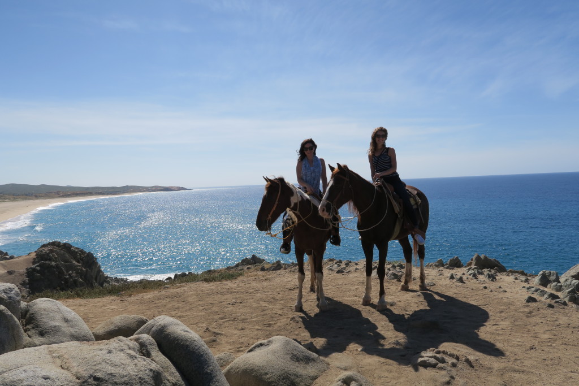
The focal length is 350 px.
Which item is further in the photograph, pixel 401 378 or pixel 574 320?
pixel 574 320

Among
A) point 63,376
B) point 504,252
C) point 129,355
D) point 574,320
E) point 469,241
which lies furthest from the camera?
point 469,241

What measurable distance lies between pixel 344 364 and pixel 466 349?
2.11 meters

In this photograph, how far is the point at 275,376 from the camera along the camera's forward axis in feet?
15.5

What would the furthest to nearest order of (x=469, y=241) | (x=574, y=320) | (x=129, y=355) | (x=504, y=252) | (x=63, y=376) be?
(x=469, y=241), (x=504, y=252), (x=574, y=320), (x=129, y=355), (x=63, y=376)

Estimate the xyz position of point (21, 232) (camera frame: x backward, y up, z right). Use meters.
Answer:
(-55.00, -6.25, -42.38)

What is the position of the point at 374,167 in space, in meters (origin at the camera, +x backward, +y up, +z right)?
(-8.61, 0.64, 2.10)

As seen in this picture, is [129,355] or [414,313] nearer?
[129,355]

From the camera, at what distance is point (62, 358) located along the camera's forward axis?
324cm

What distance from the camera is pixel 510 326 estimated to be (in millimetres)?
6832

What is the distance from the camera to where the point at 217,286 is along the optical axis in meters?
11.5

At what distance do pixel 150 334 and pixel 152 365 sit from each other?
1057 mm

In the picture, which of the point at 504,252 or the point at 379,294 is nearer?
the point at 379,294

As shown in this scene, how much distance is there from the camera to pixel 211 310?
8734mm

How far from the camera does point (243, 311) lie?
8555 millimetres

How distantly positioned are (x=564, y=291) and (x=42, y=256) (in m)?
18.1

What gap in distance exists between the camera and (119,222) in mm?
77000

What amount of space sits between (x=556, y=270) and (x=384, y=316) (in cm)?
2564

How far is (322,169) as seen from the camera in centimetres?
870

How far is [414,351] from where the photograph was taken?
581 cm

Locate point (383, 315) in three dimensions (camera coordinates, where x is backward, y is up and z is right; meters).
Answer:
(-7.75, -2.72, 2.10)

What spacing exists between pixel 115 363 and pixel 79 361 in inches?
12.3

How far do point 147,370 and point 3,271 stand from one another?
14208 millimetres
